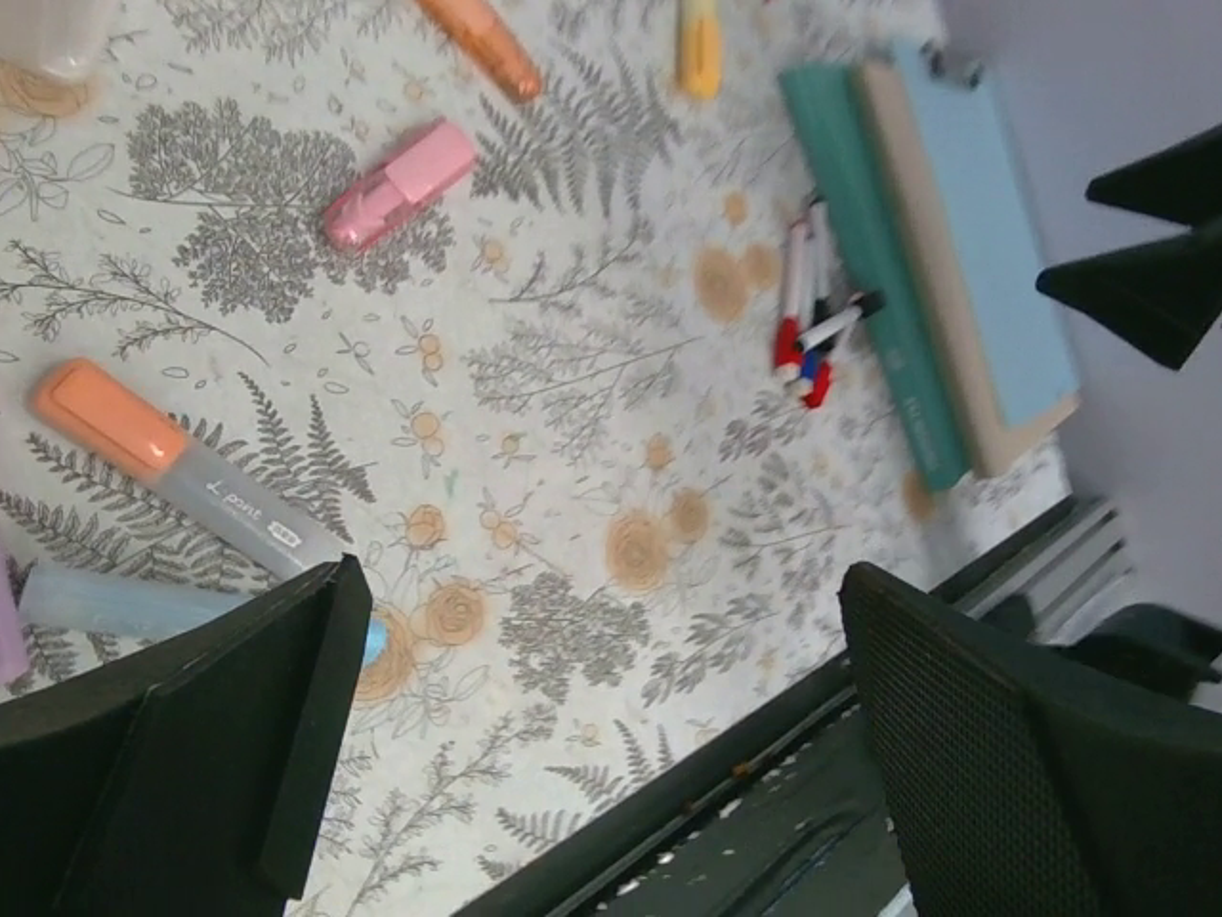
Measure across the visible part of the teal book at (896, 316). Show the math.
Actual span: about 30.6 cm
Opposite edges: (813, 65), (952, 483)
Span in the image = sqrt((952 - 813)^2 + (483 - 65)^2) = 441 px
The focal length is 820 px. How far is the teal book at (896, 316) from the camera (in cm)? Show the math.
Depth = focal length * actual span / span in the image = 820 * 30.6 / 441 = 56.9 cm
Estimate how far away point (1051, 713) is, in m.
0.078
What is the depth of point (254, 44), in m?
0.335
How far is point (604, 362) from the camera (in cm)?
42.4
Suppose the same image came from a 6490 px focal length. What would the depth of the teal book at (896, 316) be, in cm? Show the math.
Depth = focal length * actual span / span in the image = 6490 * 30.6 / 441 = 450.3 cm
